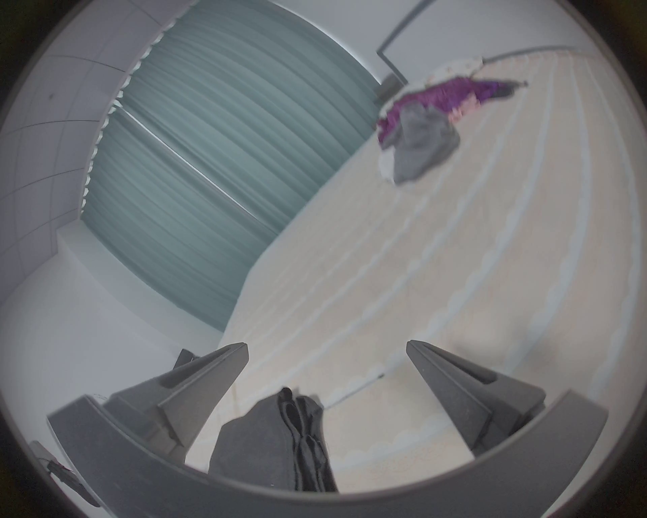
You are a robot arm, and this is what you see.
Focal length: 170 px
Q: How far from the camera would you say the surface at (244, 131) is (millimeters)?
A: 1169 millimeters
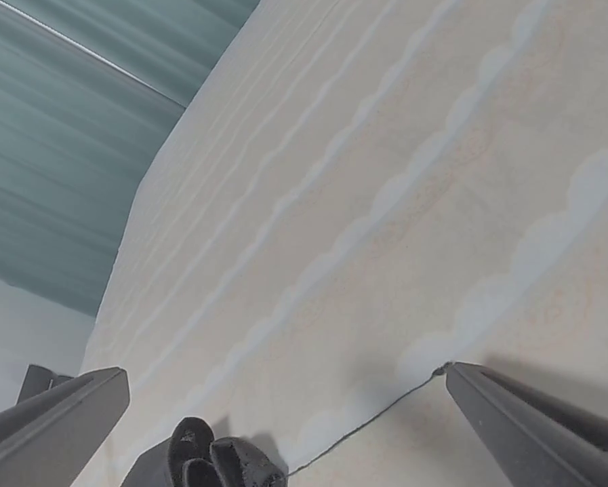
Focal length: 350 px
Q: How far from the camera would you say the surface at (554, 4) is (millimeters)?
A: 123 millimeters
